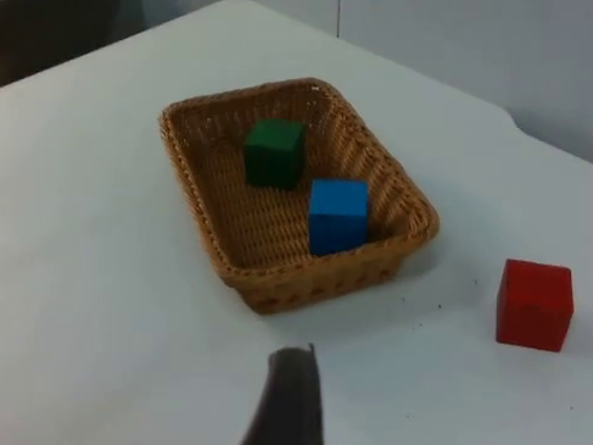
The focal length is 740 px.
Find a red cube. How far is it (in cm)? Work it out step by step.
Location: (533, 302)
Edge pixels: (529, 347), (541, 265)
Size in the image = √((541 − 529)² + (347 − 265)²) = 83 px
Real size ≈ 6.5 cm
Distance = focal length × real size ÷ size in the image = 740 × 6.5 ÷ 83 = 58.0 cm
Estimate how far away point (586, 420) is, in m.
0.54
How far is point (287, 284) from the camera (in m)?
0.59
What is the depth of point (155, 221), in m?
0.74
